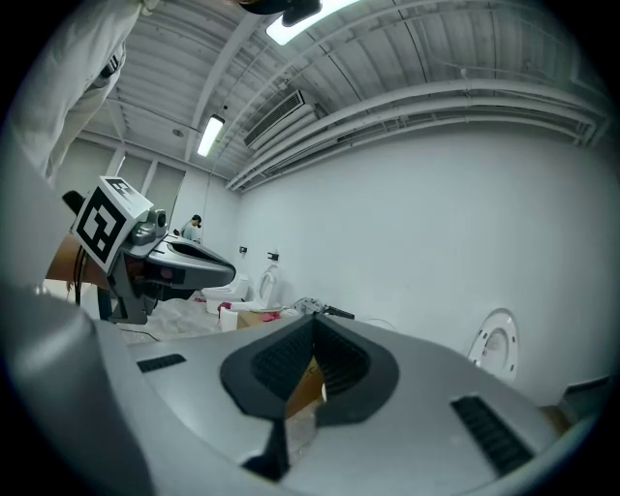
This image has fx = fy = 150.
Pick the farther one: point (266, 173) or point (407, 180). Answer in JSON. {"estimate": "point (266, 173)"}
In this photo, does point (196, 186) lie less than 500 cm from the point the shot was taken from? Answer in JSON. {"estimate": true}
distance from camera to point (337, 244) in cm? Answer in JSON. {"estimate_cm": 153}
What is the depth value of point (270, 232) in cm? Answer in JSON. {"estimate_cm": 243}
Of the two, point (327, 276) and point (275, 308), which is closest to the camera? Answer in JSON. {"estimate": "point (275, 308)"}
Straight-line distance, point (337, 244) to point (196, 186) in cm? Answer in JSON. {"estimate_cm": 389}
